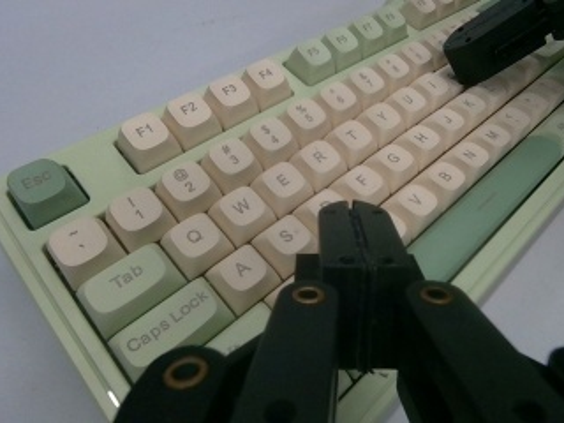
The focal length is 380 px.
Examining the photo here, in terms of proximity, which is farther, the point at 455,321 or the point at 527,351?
the point at 527,351

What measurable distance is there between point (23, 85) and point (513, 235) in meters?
0.251

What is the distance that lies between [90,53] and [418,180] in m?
0.202

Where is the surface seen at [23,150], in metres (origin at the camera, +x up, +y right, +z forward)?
(0.029, -0.121, 0.188)

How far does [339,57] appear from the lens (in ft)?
0.597

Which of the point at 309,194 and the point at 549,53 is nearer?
the point at 309,194

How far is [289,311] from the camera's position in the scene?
0.213 feet

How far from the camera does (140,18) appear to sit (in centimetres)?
25.6

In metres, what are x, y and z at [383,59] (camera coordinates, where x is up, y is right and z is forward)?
(0.074, 0.049, 0.182)

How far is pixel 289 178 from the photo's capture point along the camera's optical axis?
0.468 feet

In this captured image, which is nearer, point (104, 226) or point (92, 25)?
point (104, 226)

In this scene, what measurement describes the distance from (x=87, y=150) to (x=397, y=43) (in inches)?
6.33

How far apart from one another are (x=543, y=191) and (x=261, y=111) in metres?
0.126

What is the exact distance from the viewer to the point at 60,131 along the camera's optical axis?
19.6cm

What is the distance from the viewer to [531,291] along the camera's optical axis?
152 millimetres

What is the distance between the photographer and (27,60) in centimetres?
22.6

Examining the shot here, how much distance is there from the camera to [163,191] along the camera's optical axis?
0.135 m

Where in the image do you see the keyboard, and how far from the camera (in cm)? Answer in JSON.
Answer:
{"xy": [203, 177], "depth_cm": 13.7}
